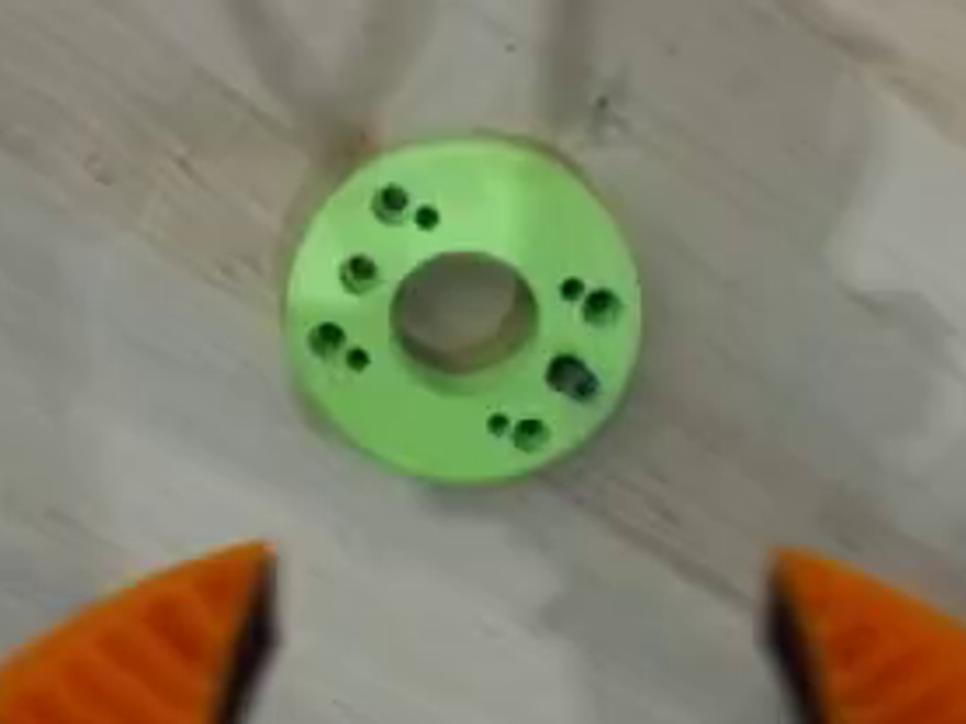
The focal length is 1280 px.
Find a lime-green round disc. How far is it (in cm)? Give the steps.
Location: (477, 197)
Endpoints: (342, 186), (589, 433)
Apparent size = √((589 - 342)² + (433 - 186)²) = 349 px
Real size ≈ 8.9 cm
Depth = focal length × real size / apparent size = 1280 × 8.9 / 349 = 32.6 cm
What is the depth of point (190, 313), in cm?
34.1
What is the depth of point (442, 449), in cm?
33.8
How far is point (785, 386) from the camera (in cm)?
35.4
